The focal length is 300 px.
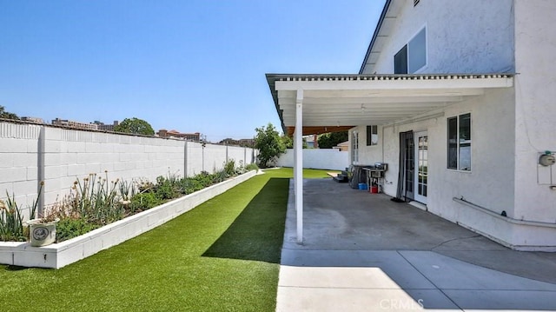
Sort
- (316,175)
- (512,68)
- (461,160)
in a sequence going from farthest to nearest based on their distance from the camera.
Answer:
(316,175), (461,160), (512,68)

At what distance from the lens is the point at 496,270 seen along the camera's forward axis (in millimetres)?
4211

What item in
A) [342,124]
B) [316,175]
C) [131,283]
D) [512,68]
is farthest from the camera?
[316,175]

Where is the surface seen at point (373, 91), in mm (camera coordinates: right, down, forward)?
(1786, -1207, 5543)

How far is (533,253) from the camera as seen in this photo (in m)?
5.01

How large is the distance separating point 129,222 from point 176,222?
1395 millimetres

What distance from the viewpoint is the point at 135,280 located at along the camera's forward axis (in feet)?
12.3

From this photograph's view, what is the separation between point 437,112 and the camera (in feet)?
25.2

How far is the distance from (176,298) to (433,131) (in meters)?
7.45

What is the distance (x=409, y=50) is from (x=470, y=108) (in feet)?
13.7

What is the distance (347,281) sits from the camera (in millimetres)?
3850

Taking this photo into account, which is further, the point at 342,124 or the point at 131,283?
the point at 342,124

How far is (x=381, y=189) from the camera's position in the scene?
12.1 metres

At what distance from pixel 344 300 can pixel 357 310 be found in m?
0.25

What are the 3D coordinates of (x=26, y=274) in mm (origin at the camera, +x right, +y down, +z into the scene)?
(-3285, 1543, 3855)

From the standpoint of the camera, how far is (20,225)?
14.6 ft

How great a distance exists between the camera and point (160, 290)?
3.47m

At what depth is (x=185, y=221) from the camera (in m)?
7.05

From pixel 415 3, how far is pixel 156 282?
34.3 ft

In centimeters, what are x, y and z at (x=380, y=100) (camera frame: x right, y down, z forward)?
(223, -121, 645)

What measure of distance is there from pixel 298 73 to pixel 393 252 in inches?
136

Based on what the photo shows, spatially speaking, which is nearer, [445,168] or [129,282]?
[129,282]

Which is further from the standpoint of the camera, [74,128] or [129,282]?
[74,128]
